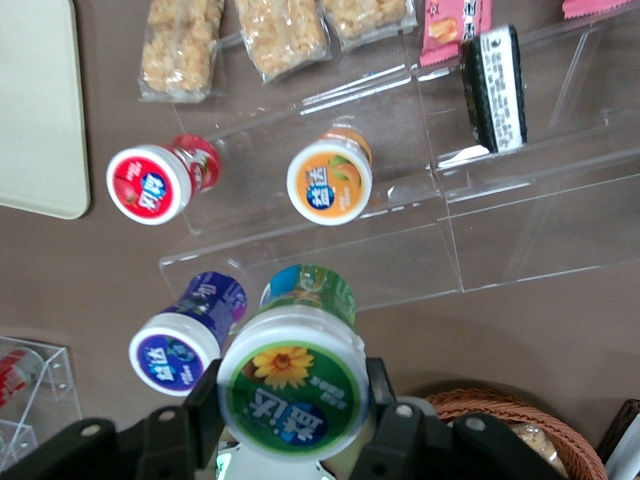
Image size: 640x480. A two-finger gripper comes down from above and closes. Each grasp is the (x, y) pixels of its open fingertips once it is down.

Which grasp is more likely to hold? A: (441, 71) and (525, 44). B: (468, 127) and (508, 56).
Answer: A

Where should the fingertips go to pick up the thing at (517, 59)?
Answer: [[450, 103], [527, 82]]

